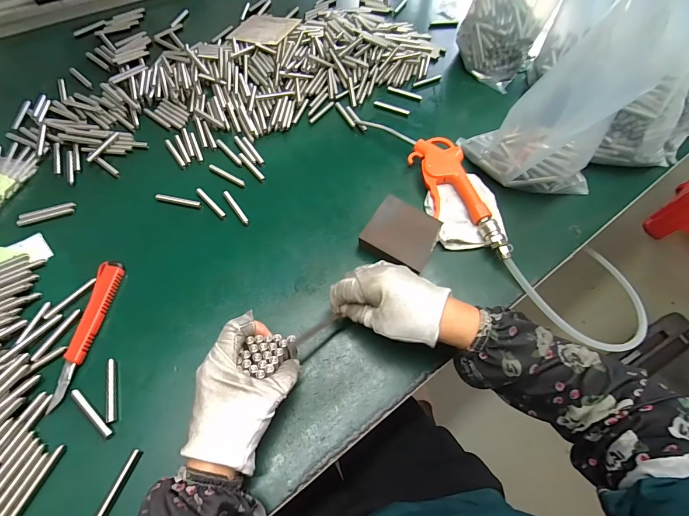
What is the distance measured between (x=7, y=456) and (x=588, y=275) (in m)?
1.56

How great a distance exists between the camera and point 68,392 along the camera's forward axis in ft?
1.06

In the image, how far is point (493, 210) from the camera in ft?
1.43

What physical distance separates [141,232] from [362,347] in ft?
0.98

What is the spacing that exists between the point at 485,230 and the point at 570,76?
0.17m

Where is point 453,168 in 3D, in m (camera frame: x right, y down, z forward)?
(0.142, -0.116, 0.446)

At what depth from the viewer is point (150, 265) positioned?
0.40m

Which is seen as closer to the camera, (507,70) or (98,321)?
(98,321)

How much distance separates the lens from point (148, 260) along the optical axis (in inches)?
15.71

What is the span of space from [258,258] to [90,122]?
1.143 ft

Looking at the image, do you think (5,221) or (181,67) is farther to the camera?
(181,67)

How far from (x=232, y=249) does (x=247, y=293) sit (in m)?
0.06

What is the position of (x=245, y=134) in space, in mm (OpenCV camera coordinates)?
(-145, -180, 500)

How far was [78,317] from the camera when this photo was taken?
0.36m

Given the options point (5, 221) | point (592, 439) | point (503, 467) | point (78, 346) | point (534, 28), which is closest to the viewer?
point (592, 439)

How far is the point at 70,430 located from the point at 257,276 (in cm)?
21.7

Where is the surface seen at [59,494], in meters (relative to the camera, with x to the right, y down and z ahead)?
(-0.242, 0.201, 0.291)

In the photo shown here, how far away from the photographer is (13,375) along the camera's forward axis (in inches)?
12.68

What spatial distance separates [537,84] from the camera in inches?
15.00

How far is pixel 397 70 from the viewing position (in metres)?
0.59

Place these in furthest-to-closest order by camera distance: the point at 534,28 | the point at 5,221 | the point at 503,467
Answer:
1. the point at 503,467
2. the point at 534,28
3. the point at 5,221

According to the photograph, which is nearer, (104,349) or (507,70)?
(104,349)

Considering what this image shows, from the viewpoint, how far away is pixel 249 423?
269 millimetres
